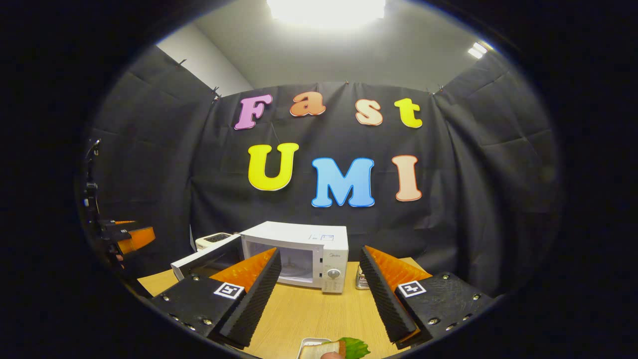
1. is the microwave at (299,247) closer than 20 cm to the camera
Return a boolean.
False
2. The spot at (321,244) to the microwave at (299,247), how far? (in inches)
3.0 in.
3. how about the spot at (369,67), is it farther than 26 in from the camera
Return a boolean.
True
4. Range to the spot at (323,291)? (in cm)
46.0 cm.
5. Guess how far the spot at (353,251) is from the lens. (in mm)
806 mm.
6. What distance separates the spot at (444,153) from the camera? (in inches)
31.1 in.
